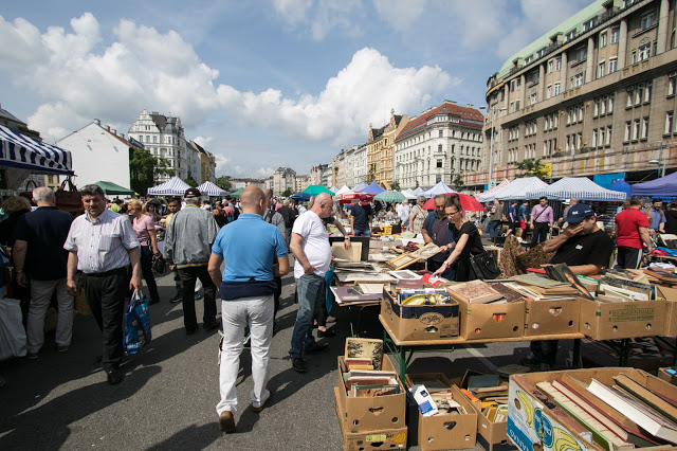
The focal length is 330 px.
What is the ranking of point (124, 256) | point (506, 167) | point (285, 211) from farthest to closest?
point (506, 167), point (285, 211), point (124, 256)

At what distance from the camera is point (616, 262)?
316 inches

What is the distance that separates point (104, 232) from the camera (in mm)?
3377

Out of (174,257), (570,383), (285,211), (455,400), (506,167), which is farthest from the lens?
(506,167)

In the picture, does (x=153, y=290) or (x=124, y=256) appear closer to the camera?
(x=124, y=256)

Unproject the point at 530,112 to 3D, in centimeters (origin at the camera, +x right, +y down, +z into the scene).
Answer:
(2310, -1356, 3994)

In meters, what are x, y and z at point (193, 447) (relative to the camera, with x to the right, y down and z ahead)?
(-1.10, 1.67, 2.50)

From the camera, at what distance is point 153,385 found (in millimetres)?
3369

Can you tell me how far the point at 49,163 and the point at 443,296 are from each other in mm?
6824

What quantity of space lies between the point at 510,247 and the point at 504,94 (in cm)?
5030

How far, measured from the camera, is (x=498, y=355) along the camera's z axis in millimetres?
4145

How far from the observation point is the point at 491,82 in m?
52.0

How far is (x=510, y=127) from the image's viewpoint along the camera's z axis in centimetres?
4509

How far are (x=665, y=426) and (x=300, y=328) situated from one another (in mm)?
2808

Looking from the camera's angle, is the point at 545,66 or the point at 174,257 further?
the point at 545,66

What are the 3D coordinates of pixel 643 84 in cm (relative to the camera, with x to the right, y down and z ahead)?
(2369, -1096, 2577)

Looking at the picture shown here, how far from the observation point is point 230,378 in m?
2.68

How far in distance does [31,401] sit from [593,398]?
4.64m

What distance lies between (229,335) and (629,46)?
40305 mm

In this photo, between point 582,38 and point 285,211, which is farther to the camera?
point 582,38

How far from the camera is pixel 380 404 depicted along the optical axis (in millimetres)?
2396

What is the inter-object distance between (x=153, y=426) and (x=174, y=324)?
8.20 ft

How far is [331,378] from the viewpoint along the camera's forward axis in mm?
3525
